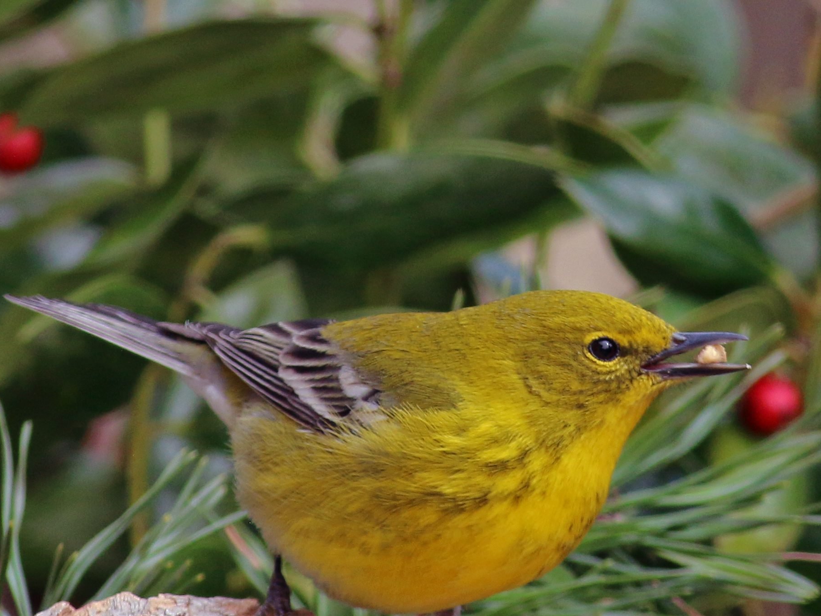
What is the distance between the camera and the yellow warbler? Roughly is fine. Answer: 15 inches
